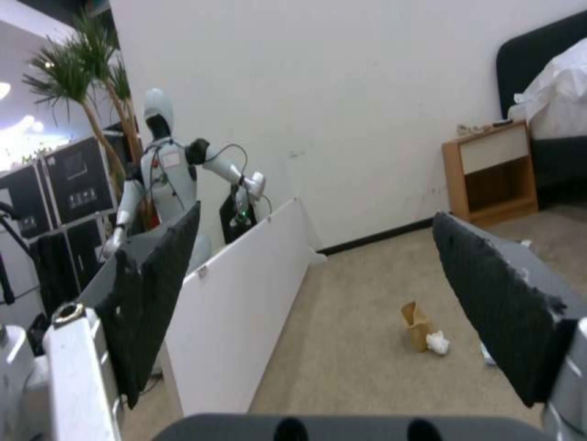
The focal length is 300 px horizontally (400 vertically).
Is the point at [387, 138] in excess of 1 m from the lens? Reply YES or NO.
YES.

Find the depth of the point at [411, 312].
It's 1.12 m away.

which one closer to camera, the point at [414, 268] or the point at [342, 233]?
Pretty sure it's the point at [414, 268].

camera to the point at [175, 46] distance pls
Estimated at 2.34 m.

